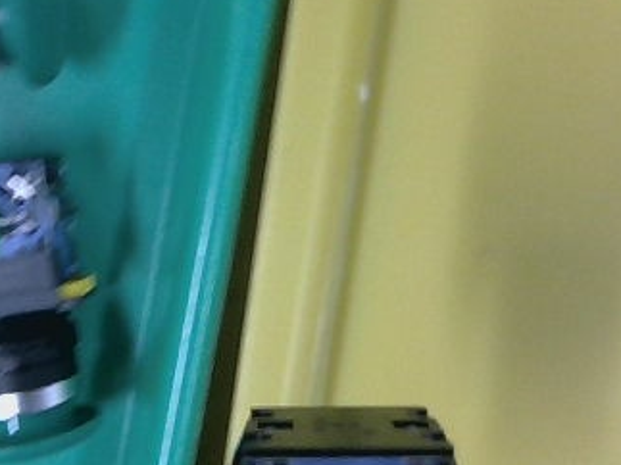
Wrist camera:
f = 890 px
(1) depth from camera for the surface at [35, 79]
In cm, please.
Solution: The surface at [35, 79] sits about 23.0 cm away.
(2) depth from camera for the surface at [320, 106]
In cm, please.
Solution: The surface at [320, 106] sits about 22.6 cm away.
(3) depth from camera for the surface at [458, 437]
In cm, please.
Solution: The surface at [458, 437] sits about 27.0 cm away.
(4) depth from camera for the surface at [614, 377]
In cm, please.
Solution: The surface at [614, 377] sits about 26.9 cm away.
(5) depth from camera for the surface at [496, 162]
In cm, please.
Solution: The surface at [496, 162] sits about 25.8 cm away.
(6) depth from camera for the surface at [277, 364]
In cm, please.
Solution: The surface at [277, 364] sits about 23.5 cm away.
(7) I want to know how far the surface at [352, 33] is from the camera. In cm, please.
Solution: 23.0 cm from the camera.
